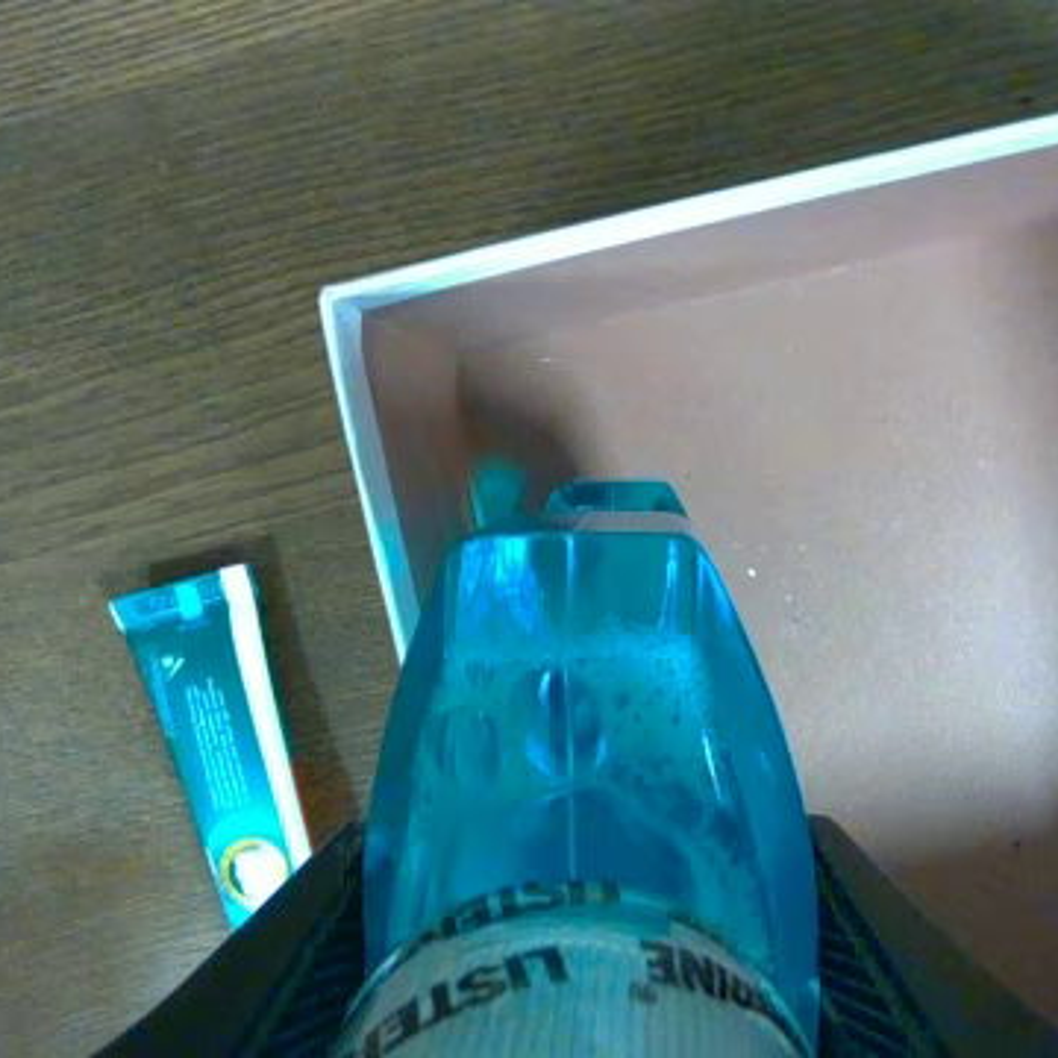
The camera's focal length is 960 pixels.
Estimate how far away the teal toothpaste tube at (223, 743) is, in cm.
22.3
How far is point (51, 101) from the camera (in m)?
0.222
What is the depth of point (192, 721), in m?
0.220
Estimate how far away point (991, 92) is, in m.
0.213
